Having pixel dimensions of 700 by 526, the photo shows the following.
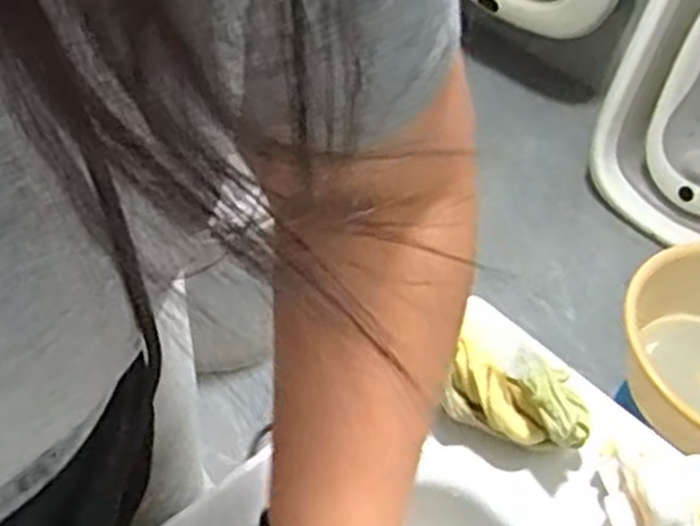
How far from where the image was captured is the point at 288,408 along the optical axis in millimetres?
336

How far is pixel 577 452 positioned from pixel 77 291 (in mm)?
355

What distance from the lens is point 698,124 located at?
4.885ft

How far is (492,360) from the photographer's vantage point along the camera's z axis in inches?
18.87

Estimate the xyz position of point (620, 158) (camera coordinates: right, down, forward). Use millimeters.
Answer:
(562, -215, 1614)

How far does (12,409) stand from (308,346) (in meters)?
0.116

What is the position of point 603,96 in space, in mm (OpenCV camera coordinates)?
(511, -334, 1575)

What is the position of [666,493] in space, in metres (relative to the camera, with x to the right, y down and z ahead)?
(0.182, 0.132, 0.442)

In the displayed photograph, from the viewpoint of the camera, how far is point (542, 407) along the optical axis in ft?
1.531

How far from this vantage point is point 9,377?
0.227 meters

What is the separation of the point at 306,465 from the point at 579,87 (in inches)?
56.08

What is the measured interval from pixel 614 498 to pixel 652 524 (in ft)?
0.095

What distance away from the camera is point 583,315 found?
1.512 meters

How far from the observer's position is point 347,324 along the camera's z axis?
301 mm

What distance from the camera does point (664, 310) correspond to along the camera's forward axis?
50.06 inches

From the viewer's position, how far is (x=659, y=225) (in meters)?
1.592

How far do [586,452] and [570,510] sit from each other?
1.45 inches
